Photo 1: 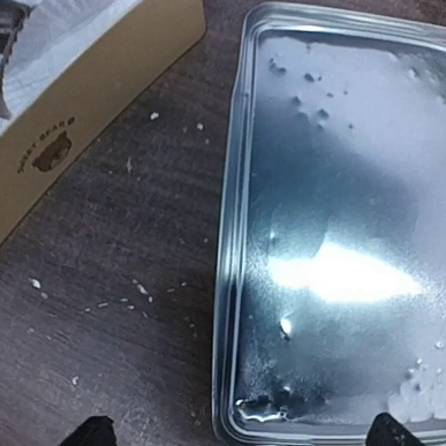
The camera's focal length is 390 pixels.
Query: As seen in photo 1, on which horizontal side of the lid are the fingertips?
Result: Left.
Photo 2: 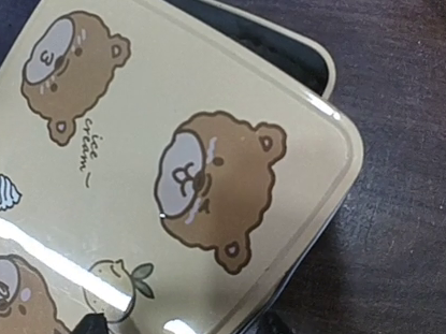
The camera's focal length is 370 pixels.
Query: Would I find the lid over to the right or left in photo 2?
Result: Left.
